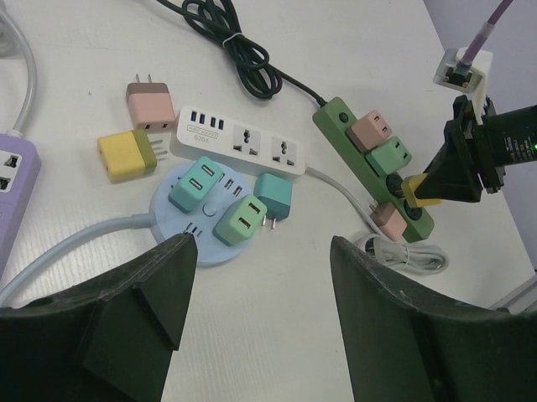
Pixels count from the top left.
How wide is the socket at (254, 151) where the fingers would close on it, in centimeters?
5.4 cm
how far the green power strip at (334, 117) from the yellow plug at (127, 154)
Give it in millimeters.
277 mm
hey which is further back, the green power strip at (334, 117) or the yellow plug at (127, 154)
the green power strip
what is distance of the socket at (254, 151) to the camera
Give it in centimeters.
37.5 cm
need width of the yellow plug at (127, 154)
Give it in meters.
0.045 m
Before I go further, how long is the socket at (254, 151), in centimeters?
15.8 cm
